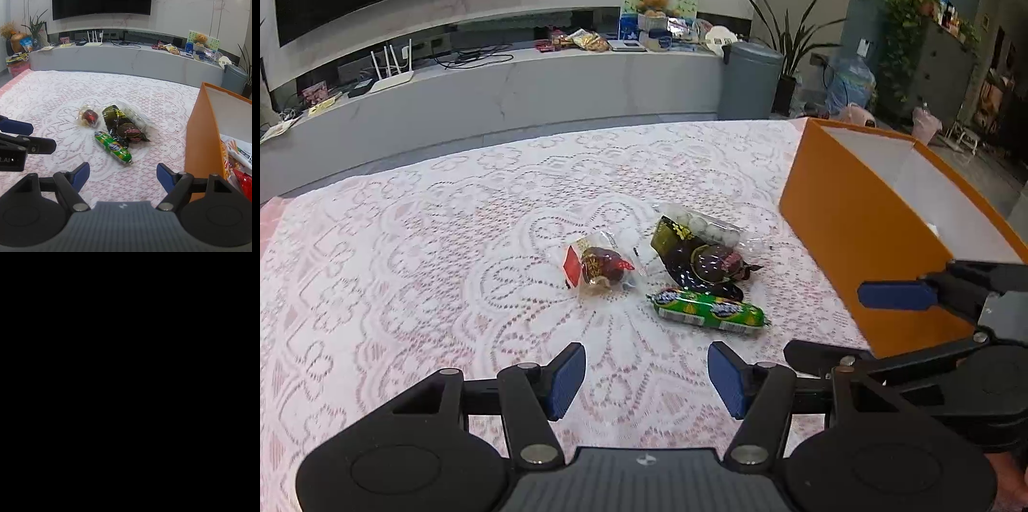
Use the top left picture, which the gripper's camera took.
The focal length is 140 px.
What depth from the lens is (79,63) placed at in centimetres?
152.1

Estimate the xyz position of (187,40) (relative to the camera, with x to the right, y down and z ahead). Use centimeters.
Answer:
(68.9, -96.6, 132.1)

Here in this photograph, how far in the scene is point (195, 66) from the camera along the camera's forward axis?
1266 millimetres

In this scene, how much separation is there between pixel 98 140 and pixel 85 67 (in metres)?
1.524

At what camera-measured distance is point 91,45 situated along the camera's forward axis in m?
1.368

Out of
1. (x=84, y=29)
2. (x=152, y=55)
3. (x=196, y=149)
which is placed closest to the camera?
(x=196, y=149)

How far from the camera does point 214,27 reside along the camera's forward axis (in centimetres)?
111.0

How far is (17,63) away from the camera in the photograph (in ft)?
4.666

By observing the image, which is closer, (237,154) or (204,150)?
(204,150)

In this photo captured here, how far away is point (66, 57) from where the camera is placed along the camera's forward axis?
1.485 meters

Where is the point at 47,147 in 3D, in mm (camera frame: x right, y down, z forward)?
(-90, 24, 148)

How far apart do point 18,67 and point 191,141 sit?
218.8 centimetres

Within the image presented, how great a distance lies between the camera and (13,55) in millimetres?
1444

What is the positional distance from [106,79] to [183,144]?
0.344m

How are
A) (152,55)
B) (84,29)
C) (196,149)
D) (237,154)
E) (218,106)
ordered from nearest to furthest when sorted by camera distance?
(196,149)
(237,154)
(218,106)
(152,55)
(84,29)

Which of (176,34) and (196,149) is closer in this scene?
(196,149)

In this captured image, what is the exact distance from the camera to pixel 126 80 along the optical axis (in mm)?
482

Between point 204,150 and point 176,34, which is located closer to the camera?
point 204,150

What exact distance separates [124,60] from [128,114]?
4.285 feet

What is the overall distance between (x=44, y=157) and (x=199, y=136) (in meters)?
0.273

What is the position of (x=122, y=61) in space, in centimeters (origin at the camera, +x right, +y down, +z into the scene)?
(-3.6, -68.0, 142.8)

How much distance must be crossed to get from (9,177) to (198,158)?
1.069 ft

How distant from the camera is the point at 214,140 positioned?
0.145 m
